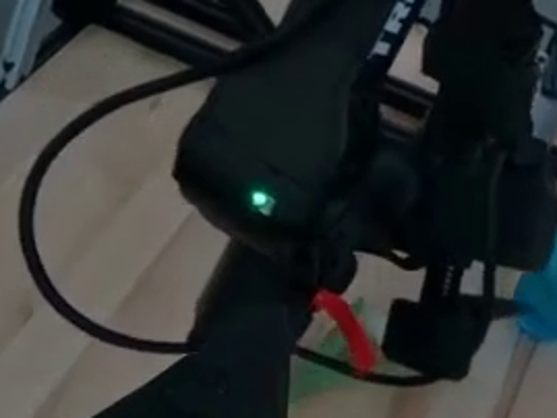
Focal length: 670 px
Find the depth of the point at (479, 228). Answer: approximately 341 millimetres
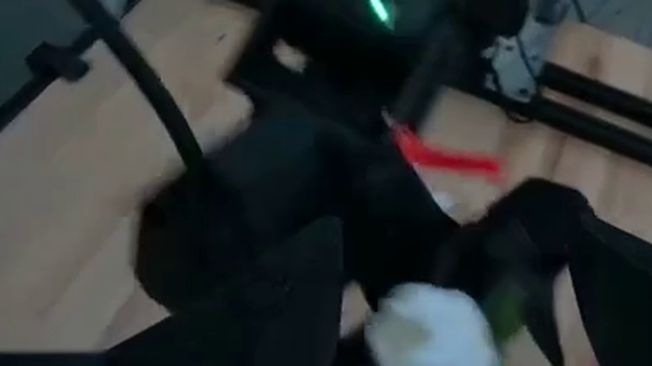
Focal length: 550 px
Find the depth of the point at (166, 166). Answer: approximately 536 millimetres
